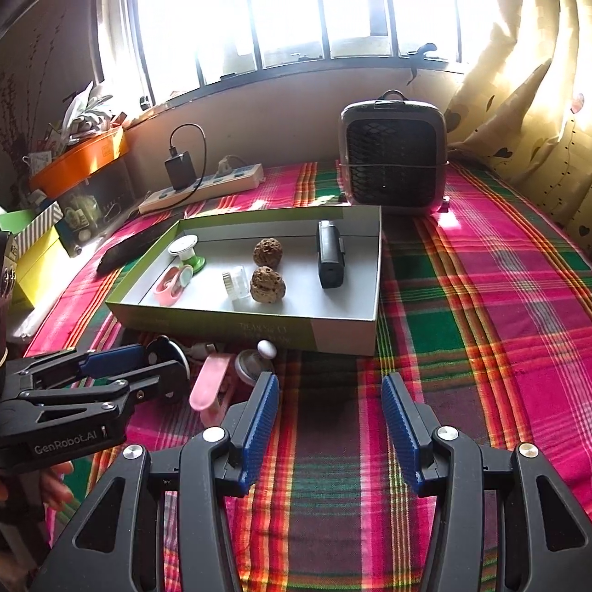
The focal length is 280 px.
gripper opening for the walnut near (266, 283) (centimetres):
2.7
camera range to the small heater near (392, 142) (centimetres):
24.8
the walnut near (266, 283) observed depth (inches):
8.2
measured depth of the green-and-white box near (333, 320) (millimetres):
163
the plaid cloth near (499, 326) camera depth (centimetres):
18.5
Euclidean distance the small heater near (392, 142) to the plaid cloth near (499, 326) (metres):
0.204
